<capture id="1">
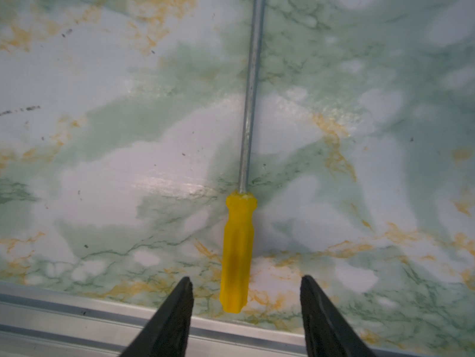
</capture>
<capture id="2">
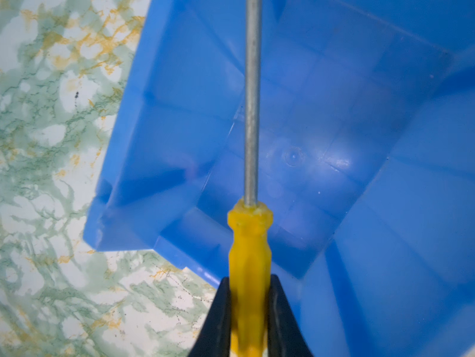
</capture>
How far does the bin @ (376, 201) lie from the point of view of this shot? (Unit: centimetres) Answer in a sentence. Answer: That's 14.6 centimetres.
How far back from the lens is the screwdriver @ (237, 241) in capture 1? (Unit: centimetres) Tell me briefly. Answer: Looks like 11.0 centimetres.
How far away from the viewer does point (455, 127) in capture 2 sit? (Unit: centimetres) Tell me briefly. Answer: Around 11.1 centimetres.
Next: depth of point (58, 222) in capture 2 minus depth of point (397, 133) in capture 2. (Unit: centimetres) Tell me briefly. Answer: Just about 12.4 centimetres.
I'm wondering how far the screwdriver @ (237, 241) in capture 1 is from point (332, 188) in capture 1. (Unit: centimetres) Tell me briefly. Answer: approx 5.9 centimetres
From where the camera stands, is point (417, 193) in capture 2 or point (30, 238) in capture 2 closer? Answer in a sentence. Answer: It's point (417, 193) in capture 2.
